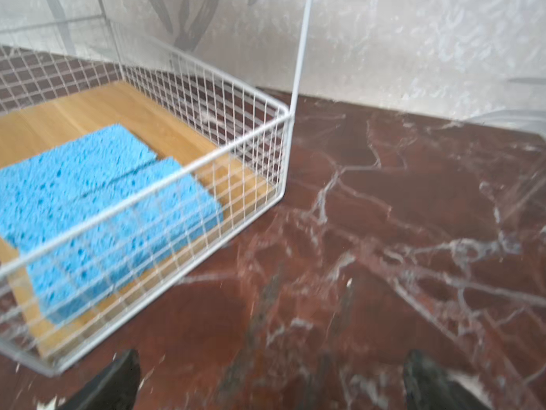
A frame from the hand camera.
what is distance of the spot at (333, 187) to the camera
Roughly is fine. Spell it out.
twenty-seven centimetres

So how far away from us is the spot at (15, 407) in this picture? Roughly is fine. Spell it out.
fourteen centimetres

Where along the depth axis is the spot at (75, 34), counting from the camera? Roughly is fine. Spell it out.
forty-six centimetres

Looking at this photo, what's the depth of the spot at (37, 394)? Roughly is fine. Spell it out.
fourteen centimetres

